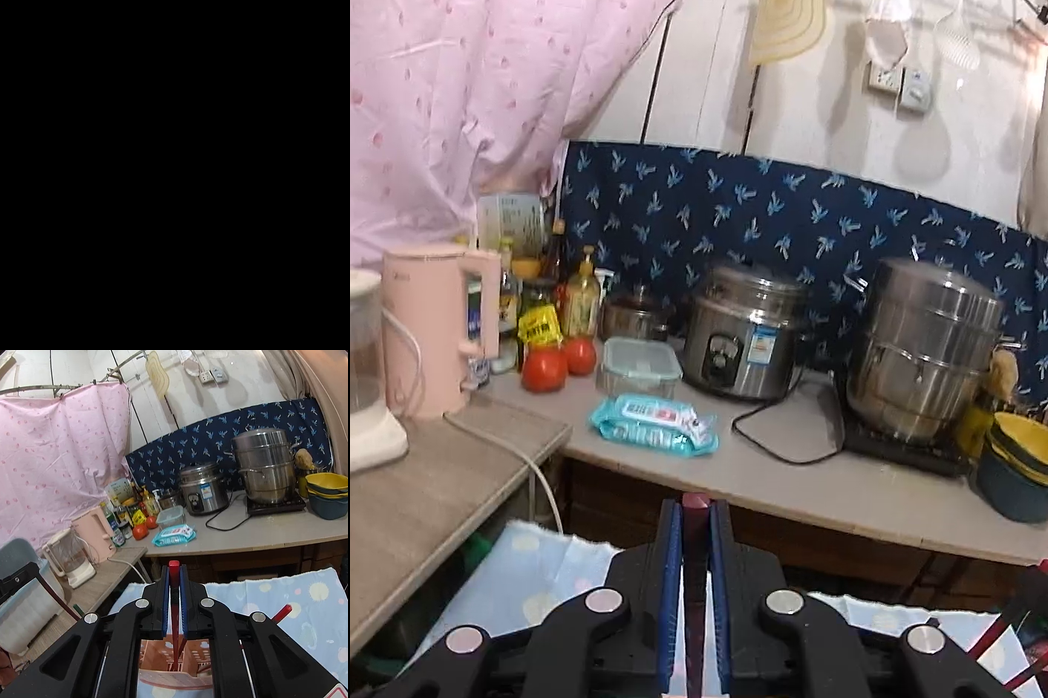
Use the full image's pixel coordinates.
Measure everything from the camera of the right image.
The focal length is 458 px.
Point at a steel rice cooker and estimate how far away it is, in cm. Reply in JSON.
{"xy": [746, 335], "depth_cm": 86.8}
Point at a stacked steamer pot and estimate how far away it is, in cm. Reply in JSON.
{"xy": [925, 350], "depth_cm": 73.5}
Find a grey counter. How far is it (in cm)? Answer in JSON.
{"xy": [843, 490], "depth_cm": 69.7}
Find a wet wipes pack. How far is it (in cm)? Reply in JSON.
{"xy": [654, 425], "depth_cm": 70.5}
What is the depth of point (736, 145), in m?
1.100
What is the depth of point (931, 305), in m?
0.710
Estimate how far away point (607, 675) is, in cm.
6.2
